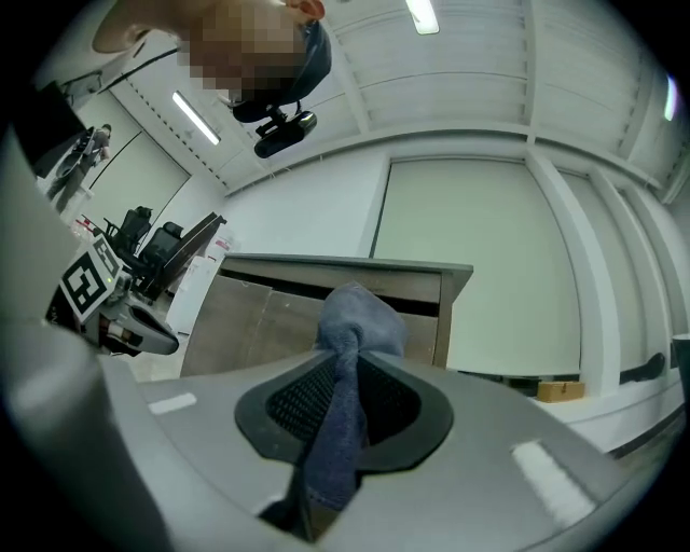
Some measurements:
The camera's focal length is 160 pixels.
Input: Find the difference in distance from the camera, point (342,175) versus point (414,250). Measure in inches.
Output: 17.4 inches
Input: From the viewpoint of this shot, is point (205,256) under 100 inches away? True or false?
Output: True
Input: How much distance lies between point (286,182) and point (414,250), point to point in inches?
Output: 77.5 inches
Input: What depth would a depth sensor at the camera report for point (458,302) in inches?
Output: 32.7 inches
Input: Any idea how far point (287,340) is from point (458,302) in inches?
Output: 36.5 inches
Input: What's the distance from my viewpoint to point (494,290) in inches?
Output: 29.9 inches
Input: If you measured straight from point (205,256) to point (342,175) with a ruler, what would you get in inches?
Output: 67.4 inches
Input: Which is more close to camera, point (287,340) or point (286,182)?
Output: Point (287,340)
